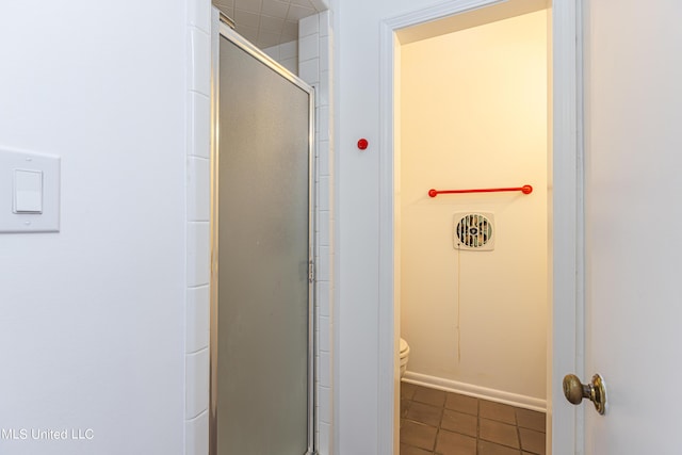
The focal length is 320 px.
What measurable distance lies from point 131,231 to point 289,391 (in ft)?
2.80

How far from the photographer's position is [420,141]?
2.34 metres

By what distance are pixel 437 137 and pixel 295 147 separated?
4.58ft

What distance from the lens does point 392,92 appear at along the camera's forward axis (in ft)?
4.09

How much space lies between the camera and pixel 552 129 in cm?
100

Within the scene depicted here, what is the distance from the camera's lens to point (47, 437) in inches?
19.6

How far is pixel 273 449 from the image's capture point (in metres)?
1.10

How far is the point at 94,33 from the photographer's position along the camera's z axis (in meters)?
0.54

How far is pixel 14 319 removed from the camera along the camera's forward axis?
452 mm

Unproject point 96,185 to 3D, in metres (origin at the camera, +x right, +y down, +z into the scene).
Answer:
(-0.42, -0.07, 0.55)

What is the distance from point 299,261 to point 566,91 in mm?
1035

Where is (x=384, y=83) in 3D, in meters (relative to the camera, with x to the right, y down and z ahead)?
(0.17, -0.56, 1.25)

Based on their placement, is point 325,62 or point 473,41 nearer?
point 325,62

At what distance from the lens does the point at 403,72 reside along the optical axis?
242cm

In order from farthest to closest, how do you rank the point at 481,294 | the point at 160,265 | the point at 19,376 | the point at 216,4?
1. the point at 481,294
2. the point at 216,4
3. the point at 160,265
4. the point at 19,376

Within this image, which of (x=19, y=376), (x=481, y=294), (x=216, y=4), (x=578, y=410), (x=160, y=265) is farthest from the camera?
(x=481, y=294)

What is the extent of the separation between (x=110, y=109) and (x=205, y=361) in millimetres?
557

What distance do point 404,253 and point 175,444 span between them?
1903mm

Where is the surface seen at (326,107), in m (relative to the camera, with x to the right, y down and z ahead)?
(-0.06, -0.49, 1.30)

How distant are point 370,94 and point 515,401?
204 centimetres

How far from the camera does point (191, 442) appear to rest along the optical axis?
71 cm

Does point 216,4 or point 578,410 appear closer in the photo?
point 578,410

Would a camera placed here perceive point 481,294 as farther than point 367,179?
Yes
